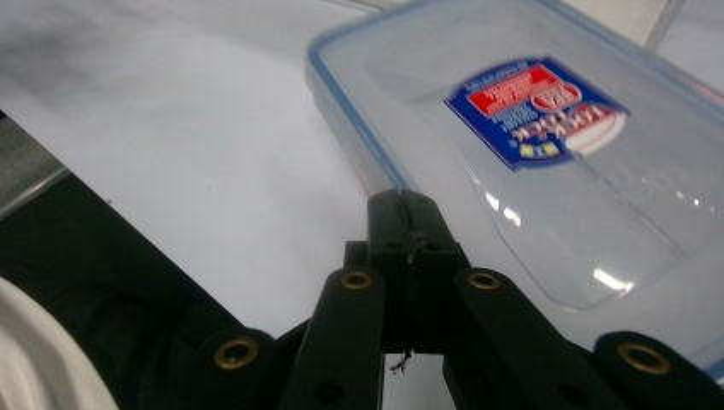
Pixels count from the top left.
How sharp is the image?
Slightly soft and grainy

What is the distance between the camera and the container lid at pixel (547, 161) in centimeters? Return JSON.
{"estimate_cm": 18.6}

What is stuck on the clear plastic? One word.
Label

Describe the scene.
A black gripper with brass-colored pivots reaches over a white surface, its closed tips near the edge of a clear plastic container with a blue seal. The container has a blue and red label that appears upside down. A dark area and part of a rounded white object are visible at the left.

